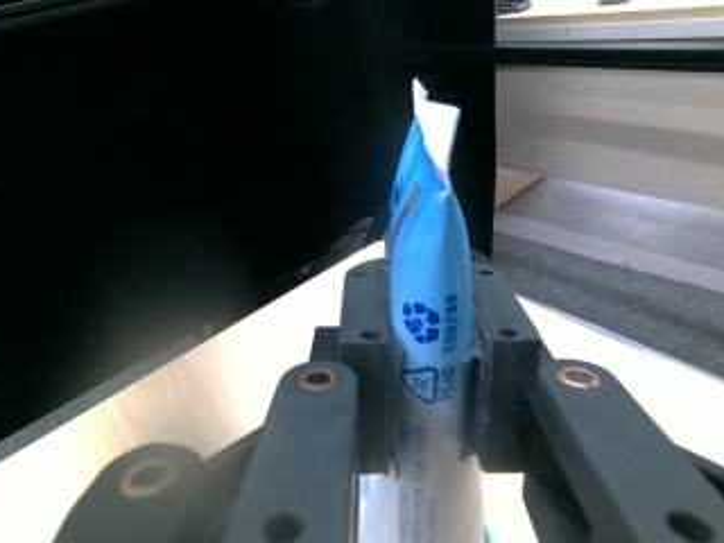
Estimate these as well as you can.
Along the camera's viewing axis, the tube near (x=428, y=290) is 78 millimetres out.
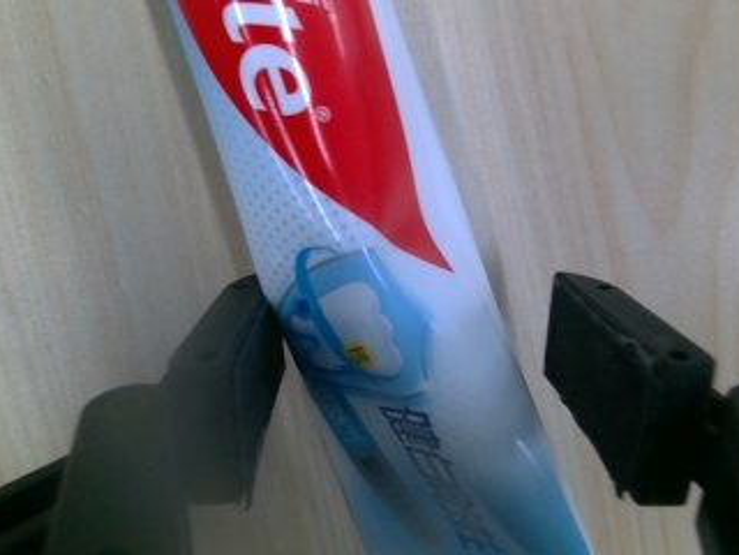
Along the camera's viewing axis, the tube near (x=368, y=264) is 81 millimetres out.
